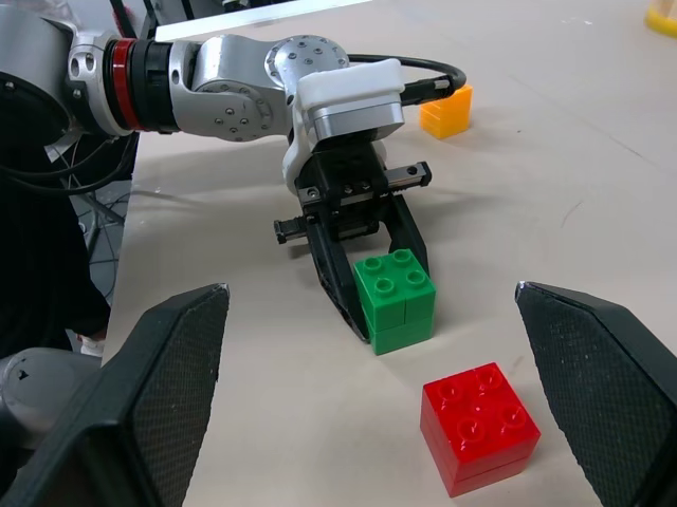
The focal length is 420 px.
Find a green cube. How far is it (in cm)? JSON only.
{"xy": [392, 296], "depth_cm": 19.5}
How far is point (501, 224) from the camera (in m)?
0.271
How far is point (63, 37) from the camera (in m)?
0.259
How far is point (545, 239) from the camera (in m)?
0.257
